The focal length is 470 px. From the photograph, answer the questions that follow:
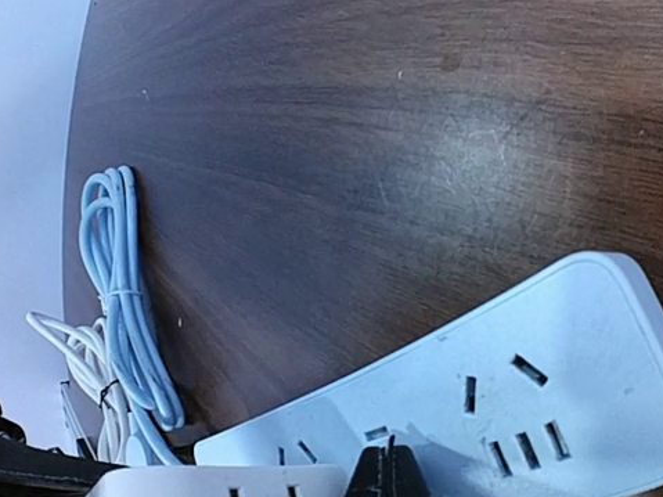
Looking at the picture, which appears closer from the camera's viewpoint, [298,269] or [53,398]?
[298,269]

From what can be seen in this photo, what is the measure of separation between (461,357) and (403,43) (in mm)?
90

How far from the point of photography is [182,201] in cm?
23.7

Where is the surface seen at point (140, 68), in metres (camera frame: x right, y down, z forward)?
(-0.135, -0.122, 0.292)

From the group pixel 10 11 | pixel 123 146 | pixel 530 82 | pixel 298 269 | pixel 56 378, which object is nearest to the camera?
pixel 530 82

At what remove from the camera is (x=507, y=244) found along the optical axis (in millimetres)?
108

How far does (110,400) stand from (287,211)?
0.239m

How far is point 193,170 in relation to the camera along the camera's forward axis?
0.227m

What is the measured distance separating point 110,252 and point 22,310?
1.243 ft

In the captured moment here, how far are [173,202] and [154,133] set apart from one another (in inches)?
2.18

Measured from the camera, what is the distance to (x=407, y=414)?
99 mm

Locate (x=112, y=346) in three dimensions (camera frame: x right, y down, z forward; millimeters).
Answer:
(-128, 58, 252)

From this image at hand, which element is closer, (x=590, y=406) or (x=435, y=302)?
(x=590, y=406)

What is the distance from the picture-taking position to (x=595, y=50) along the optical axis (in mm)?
87

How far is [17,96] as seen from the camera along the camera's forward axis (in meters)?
0.458

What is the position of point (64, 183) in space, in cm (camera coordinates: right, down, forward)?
(-32.7, -7.3, 50.7)

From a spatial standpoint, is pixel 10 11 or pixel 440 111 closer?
pixel 440 111

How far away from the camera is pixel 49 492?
3.49 inches

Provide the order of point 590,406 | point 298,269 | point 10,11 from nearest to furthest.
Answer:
point 590,406 < point 298,269 < point 10,11

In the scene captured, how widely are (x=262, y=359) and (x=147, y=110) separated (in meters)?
0.184

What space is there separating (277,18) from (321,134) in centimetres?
6.0

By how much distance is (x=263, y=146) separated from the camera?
180 mm

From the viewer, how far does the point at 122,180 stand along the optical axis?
29.0 cm
